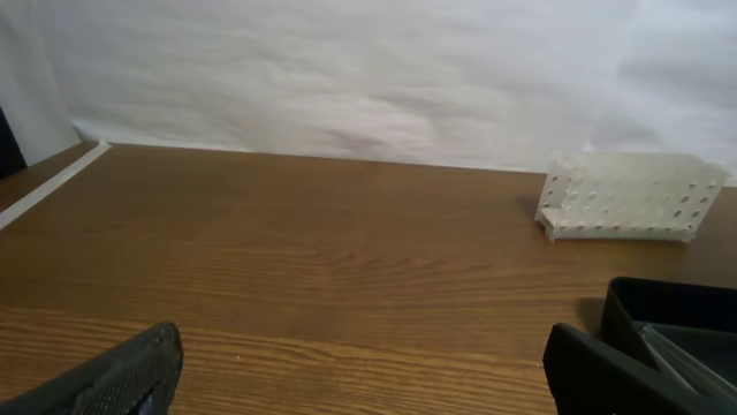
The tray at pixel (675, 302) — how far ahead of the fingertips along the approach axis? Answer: 19.8 cm
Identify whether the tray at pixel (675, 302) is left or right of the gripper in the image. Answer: right
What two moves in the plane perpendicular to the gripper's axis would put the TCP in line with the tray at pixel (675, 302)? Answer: right: 26.2 cm, then down: 14.2 cm
